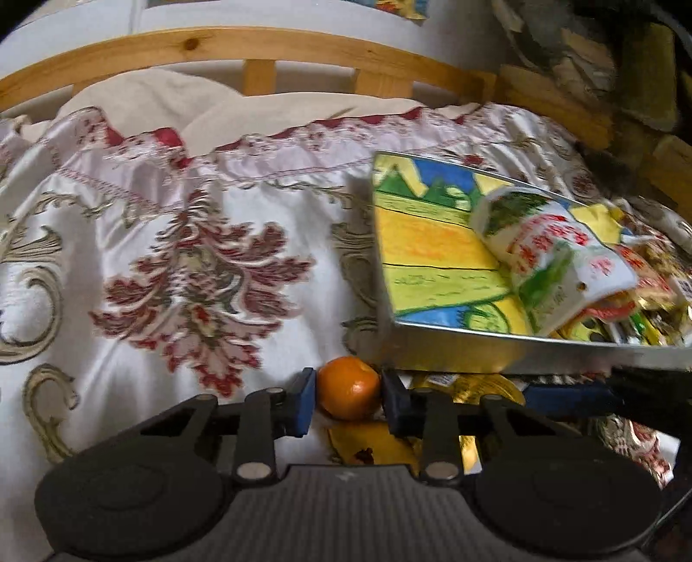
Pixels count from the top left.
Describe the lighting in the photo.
Soft light falls on the fabric, while the upper right corner is dark.
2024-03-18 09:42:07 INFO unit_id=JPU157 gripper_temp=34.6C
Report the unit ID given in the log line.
JPU157
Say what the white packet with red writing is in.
an open metal box
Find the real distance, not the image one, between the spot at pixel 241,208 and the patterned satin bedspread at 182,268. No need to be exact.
10 cm
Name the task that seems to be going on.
grasping a round orange object
